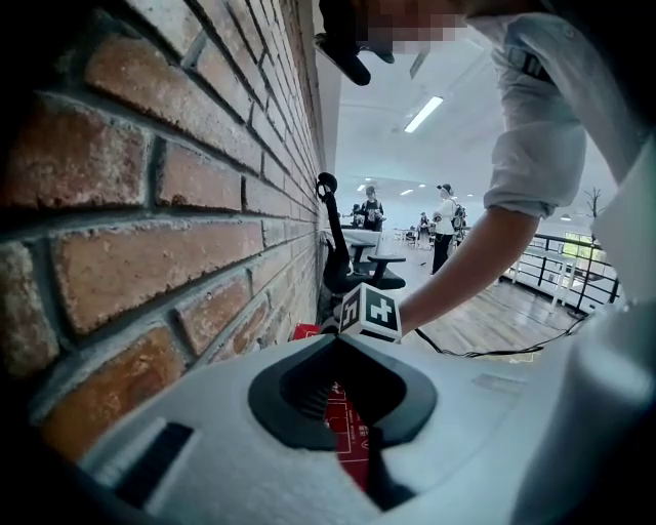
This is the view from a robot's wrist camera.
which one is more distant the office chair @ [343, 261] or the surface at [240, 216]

the office chair @ [343, 261]

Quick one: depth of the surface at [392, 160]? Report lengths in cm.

around 332 cm

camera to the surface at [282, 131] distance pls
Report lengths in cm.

around 28 cm

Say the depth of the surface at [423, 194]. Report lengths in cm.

around 405 cm

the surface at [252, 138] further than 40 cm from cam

nope

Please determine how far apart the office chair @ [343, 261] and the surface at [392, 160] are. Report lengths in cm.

around 369 cm

